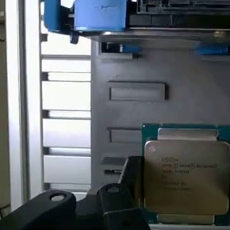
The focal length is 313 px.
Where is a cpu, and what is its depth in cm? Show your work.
Location: (186, 175)
Opposite edges: (184, 222), (187, 125)
Size in the image = √((187 − 184)² + (222 − 125)²) = 97 px
Actual size ≈ 4.3 cm
Depth = focal length × actual size ÷ size in the image = 313 × 4.3 ÷ 97 = 13.9 cm
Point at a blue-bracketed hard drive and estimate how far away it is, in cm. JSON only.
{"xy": [163, 15], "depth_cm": 15.8}
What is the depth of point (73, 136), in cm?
32.5
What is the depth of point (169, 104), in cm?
31.0
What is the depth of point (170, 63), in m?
0.31
